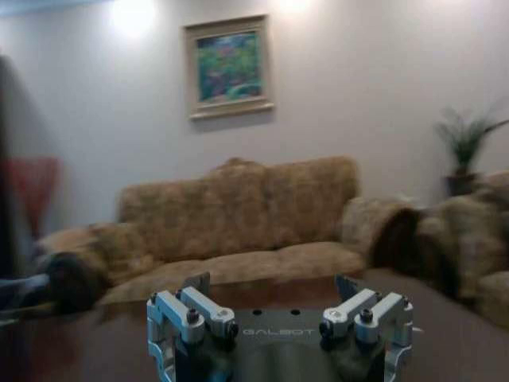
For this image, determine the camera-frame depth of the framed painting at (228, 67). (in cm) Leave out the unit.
236.3
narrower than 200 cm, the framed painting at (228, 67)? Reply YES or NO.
YES
